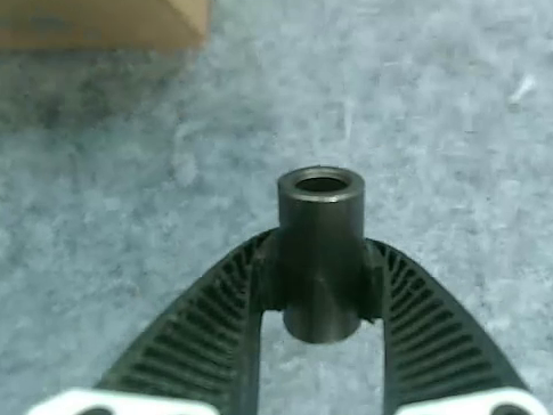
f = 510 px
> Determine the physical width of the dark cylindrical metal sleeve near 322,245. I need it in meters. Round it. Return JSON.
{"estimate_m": 0.02}
